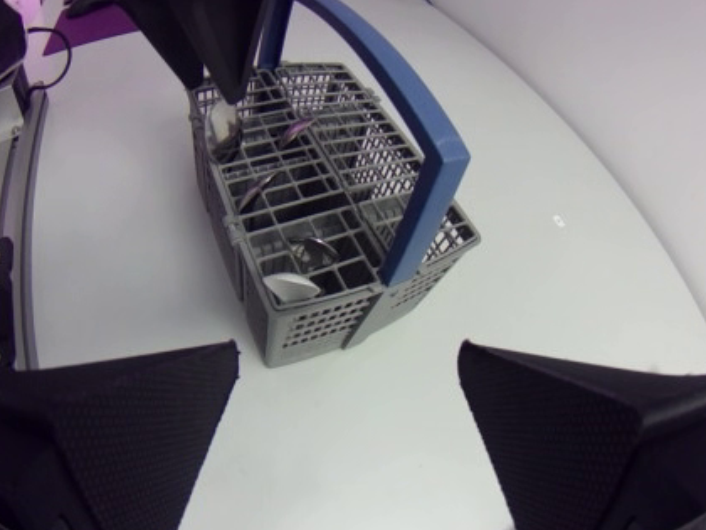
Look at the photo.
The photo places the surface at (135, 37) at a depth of 19.2 inches.
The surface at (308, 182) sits 9.3 inches from the camera.
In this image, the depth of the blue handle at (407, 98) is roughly 5.9 inches.
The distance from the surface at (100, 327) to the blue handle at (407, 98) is 11.4 inches.
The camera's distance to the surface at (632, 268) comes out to 18.5 inches.
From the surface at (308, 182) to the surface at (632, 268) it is 20.3 inches.
